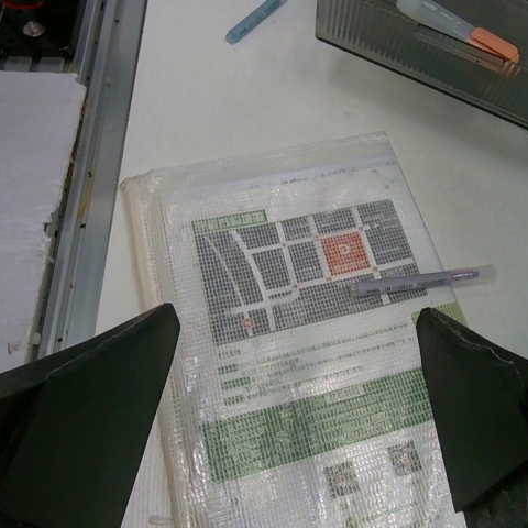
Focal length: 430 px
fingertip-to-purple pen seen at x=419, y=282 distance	0.207 metres
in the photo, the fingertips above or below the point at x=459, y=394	above
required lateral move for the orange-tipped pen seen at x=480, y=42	right
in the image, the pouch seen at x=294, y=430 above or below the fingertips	below
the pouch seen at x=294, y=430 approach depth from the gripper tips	0.019 metres
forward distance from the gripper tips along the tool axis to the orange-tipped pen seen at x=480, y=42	0.297 metres
